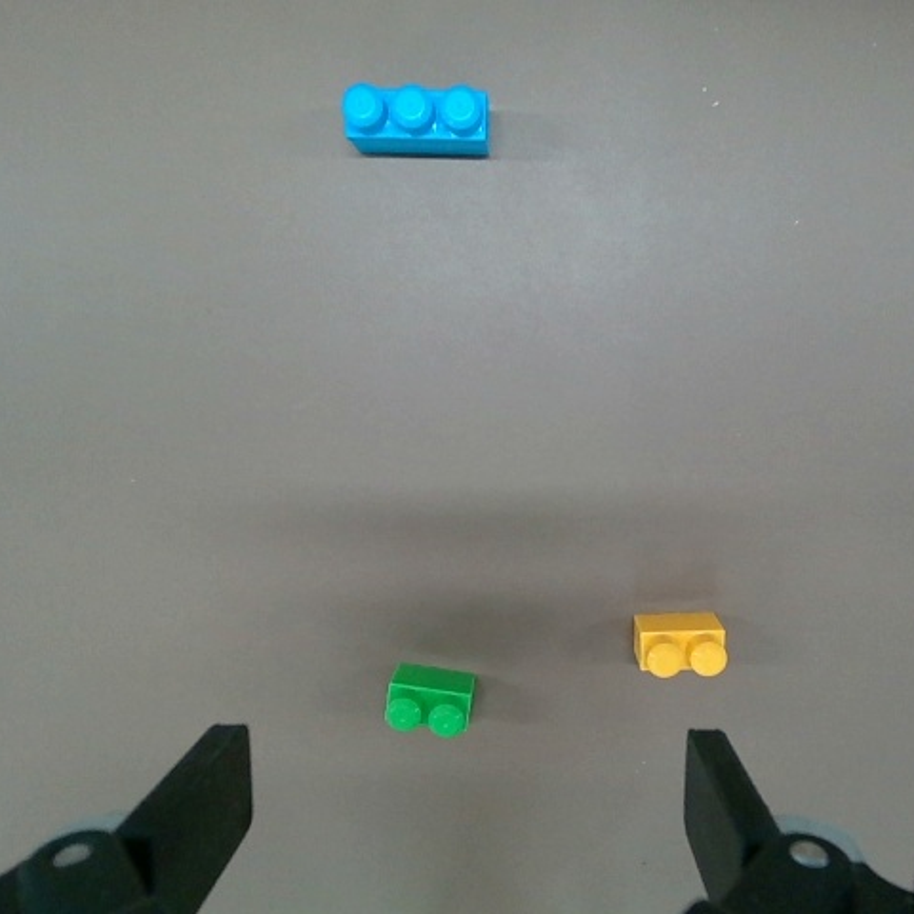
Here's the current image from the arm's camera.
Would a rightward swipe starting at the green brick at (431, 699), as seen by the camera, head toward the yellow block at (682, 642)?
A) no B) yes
B
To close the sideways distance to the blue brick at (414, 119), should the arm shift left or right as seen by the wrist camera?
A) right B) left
B
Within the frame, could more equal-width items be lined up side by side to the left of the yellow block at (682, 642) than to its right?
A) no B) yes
B
